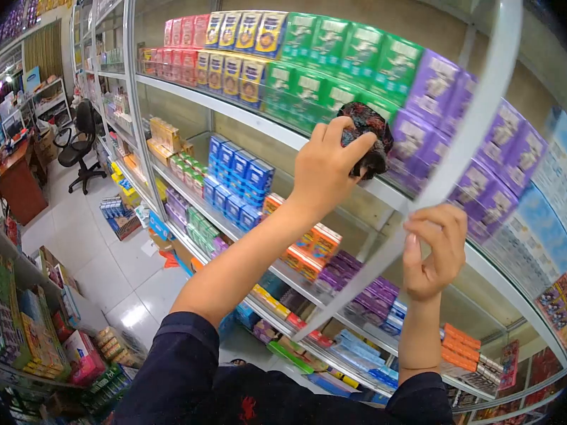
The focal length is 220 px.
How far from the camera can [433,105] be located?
7.22 inches

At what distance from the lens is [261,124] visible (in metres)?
0.338

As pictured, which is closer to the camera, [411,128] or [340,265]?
[411,128]

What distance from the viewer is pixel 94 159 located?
5.784 feet

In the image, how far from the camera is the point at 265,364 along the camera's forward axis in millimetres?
1032

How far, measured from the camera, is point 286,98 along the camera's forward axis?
28.9 cm

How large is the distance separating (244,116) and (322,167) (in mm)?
201

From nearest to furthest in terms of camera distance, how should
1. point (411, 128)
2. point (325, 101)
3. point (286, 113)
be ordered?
point (411, 128) < point (325, 101) < point (286, 113)

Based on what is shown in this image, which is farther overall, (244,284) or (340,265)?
(340,265)

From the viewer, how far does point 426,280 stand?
0.160 meters

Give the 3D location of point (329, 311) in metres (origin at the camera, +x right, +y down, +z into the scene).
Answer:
(0.119, 0.254, 0.508)

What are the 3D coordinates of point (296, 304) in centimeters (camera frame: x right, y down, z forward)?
(6.1, 43.2, 95.6)

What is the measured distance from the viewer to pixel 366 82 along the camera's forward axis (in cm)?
22.1

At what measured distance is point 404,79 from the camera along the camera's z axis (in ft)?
0.622

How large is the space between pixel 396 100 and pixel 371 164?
0.090m

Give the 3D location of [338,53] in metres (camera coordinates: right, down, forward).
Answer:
(0.074, -0.207, 0.221)

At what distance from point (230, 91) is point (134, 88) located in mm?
516

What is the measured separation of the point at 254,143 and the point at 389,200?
69.9 cm

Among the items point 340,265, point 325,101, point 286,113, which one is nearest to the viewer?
point 325,101

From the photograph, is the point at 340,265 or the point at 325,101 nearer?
the point at 325,101

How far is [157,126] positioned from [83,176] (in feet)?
6.832

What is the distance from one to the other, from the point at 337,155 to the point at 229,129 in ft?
2.651

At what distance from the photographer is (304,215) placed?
0.800ft
